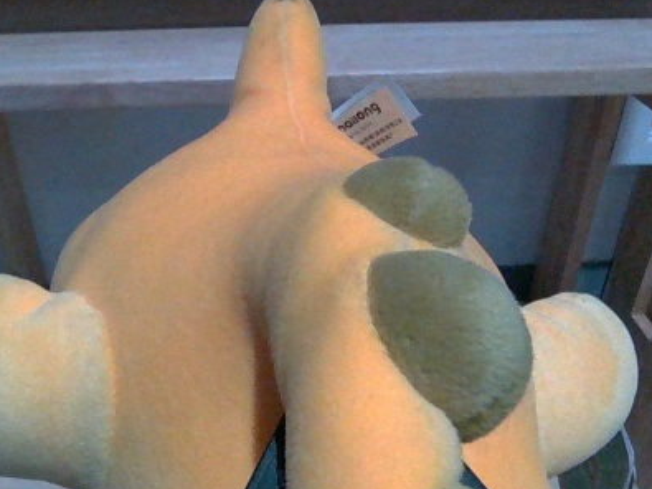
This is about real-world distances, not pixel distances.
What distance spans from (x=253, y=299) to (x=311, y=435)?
1.83 inches

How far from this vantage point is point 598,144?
771 millimetres

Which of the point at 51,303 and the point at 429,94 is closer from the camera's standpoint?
the point at 51,303

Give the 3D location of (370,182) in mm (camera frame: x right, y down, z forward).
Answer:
(6, -8, 89)

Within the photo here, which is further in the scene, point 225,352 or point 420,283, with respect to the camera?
point 225,352

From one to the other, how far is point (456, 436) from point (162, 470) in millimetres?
70

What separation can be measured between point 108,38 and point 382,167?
16.75 inches

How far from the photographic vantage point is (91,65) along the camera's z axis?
40.9cm

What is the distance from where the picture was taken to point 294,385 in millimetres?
76

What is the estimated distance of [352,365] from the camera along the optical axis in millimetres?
71

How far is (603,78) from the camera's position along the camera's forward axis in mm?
421

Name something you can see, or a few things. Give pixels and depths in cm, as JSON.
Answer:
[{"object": "orange-yellow plush animal", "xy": [240, 329], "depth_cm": 11.6}, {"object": "wooden shelf board", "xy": [56, 65], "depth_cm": 40.9}]

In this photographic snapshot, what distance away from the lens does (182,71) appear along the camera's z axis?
1.306 ft

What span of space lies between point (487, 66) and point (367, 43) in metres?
0.083

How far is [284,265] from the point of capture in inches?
3.57

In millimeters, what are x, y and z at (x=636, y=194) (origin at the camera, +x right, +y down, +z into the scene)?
(377, -61, 818)

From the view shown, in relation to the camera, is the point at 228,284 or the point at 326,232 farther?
the point at 228,284

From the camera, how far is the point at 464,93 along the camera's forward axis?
16.43 inches
